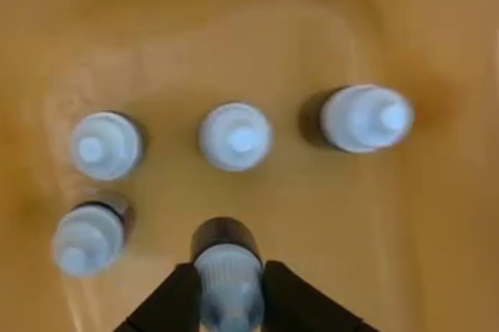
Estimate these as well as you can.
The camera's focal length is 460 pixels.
### 3 centimetres wide hole, the white-capped bottle at [366, 112] pass or not
Answer yes or no.
Yes.

### Would the white cap at [236, 133] go between two walls 4 centimetres apart? Answer yes or no.
Yes.

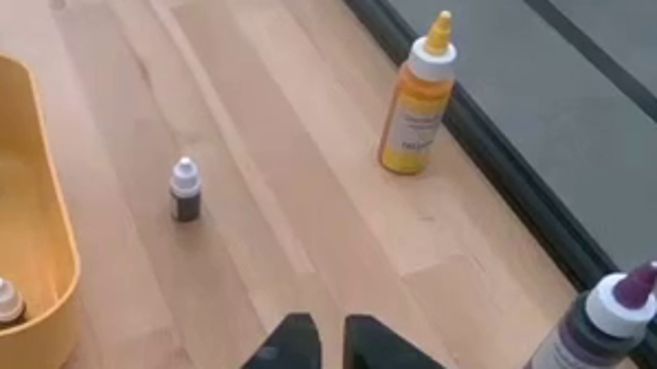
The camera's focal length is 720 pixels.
### 8 centimetres wide hole, the yellow bottle at [425, 73] pass or not
Answer yes or no.
Yes.

